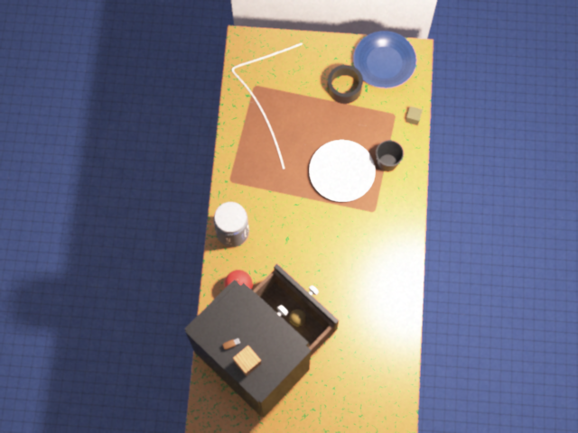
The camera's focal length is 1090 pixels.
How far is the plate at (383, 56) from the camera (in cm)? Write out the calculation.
Physical size ≈ 17.2 cm
Opposite edges: (369, 34), (401, 83)
Size in the image = √((401 - 369)² + (83 - 34)²) = 59 px
Distance from the camera = focal length × physical size / size in the image = 1090 × 17.2 / 59 = 317.8 cm
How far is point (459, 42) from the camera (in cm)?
382.5
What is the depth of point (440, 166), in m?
3.682
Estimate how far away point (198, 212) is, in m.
3.634
